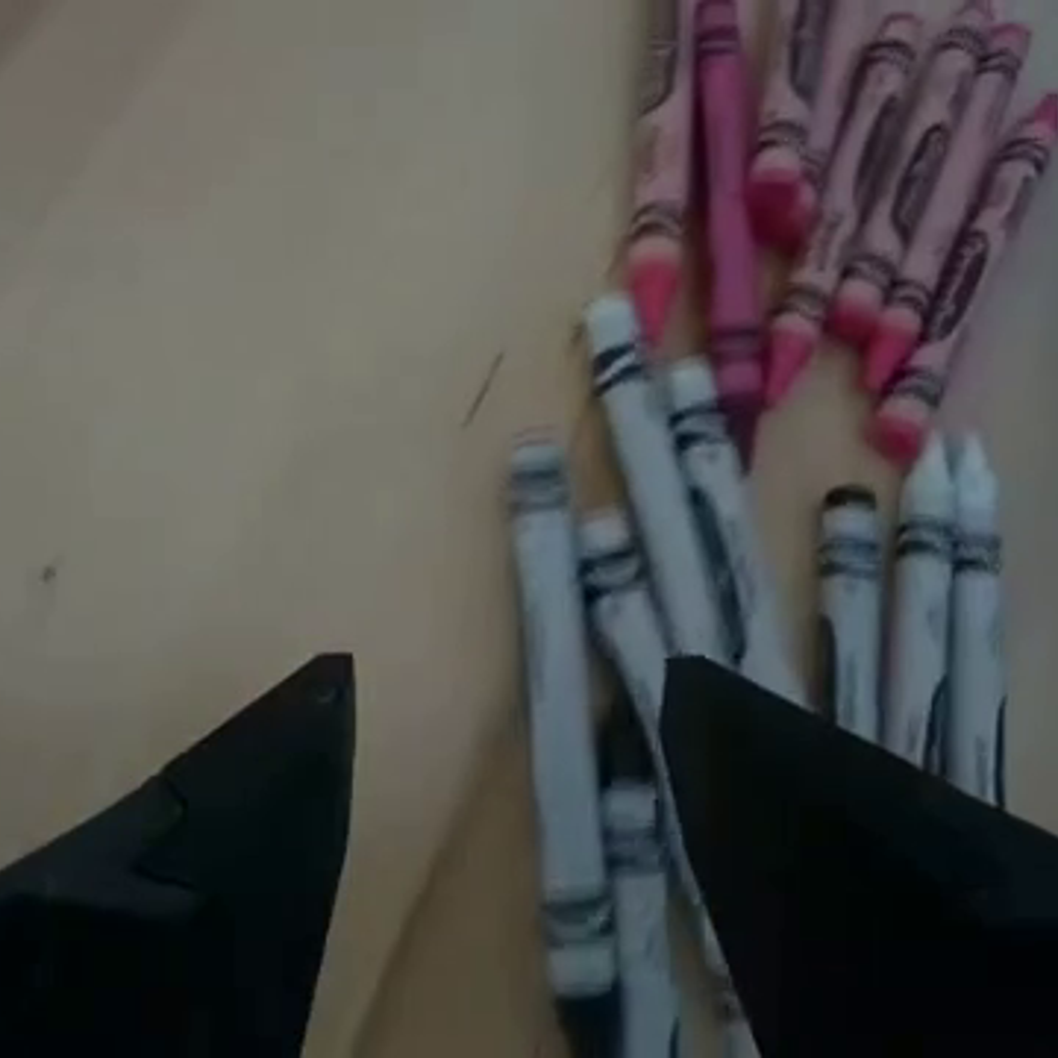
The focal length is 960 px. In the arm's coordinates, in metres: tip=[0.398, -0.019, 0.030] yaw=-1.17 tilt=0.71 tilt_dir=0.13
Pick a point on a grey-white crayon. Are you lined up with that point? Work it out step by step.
Grey-white crayon: pixel (577, 897)
Going straight down, the gripper lands at: (453, 737)
Offset right in the picture ≈ 0.017 m
Offset up in the picture ≈ -0.021 m
Picture right, in the arm's axes = (cos(yaw), sin(yaw)) = (cos(-1.17), sin(-1.17)) = (0.390, -0.921)
Picture up, in the arm's axes = (-sin(yaw), cos(yaw)) = (0.921, 0.390)
Move = offset right · picture right + offset up · picture up = 0.017 · (0.390, -0.921) + (-0.021) · (0.921, 0.390) = (-0.013, -0.024) m
New position = tip + move = (0.398, -0.019) + (-0.013, -0.024) = (0.385, -0.043) m
Distance to move = √((-0.013)² + (-0.024)²) = 0.027 m
Lined up (within 0.02 m)? 0.027 ≥ 0.02, so no
